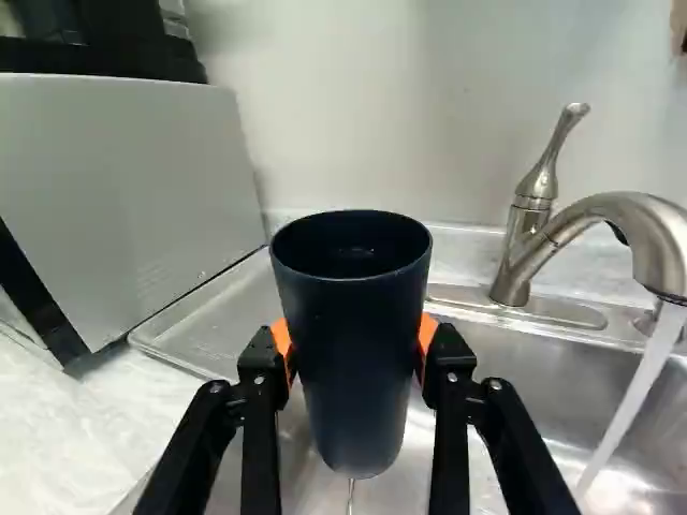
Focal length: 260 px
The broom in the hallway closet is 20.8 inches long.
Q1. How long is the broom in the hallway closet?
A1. 20.8 inches

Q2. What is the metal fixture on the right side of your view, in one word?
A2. Faucet

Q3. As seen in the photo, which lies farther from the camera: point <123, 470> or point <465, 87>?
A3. point <465, 87>

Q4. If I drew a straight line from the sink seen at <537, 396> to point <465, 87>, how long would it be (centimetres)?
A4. 43.8 centimeters

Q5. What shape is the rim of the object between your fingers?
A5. Round

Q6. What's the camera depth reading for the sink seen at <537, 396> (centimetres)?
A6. 31.1 centimeters

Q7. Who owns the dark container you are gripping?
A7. I can't tell from the photo who owns it.

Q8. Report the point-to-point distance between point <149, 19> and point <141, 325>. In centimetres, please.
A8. 41.5 centimeters

